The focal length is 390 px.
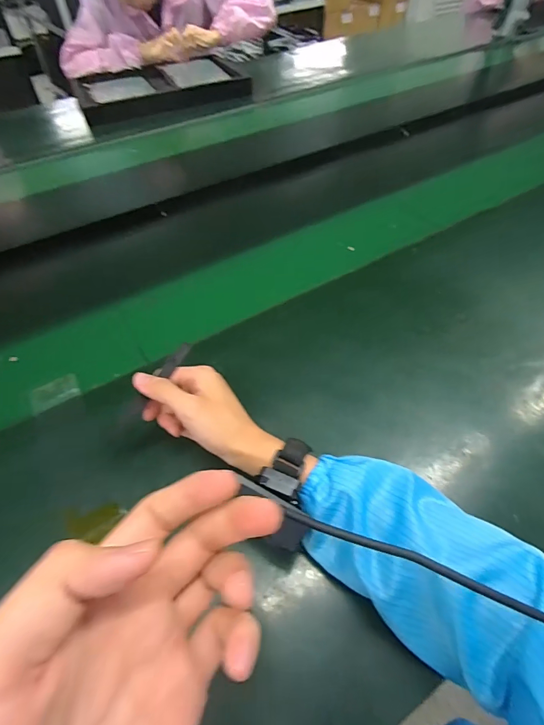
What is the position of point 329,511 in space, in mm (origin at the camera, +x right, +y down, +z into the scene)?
(46, 117, 306)

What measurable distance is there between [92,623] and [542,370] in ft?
1.631

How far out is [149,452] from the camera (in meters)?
0.376

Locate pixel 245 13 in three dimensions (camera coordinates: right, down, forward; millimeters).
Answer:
(-75, -1012, 1127)

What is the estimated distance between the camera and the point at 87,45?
104.7cm

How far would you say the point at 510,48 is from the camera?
4.287ft

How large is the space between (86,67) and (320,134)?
1.444 meters

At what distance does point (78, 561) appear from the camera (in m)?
0.118

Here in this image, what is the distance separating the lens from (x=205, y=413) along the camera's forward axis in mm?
338

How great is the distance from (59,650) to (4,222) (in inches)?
54.10

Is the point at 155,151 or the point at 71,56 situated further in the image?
the point at 155,151

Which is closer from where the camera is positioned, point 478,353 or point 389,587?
point 389,587

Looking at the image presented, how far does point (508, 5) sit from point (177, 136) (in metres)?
1.150

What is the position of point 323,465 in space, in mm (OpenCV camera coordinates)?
(43, 86, 327)

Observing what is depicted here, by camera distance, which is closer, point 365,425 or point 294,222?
point 365,425

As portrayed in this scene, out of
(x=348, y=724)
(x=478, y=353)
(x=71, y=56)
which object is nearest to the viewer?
(x=348, y=724)

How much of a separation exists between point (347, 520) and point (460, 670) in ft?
0.386

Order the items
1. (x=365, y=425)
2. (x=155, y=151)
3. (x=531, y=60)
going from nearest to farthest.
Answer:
(x=365, y=425), (x=155, y=151), (x=531, y=60)

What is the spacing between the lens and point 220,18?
112.6 cm

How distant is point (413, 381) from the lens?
453mm

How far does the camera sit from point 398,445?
408 millimetres

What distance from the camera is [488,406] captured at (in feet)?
1.414

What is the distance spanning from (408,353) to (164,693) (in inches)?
16.18
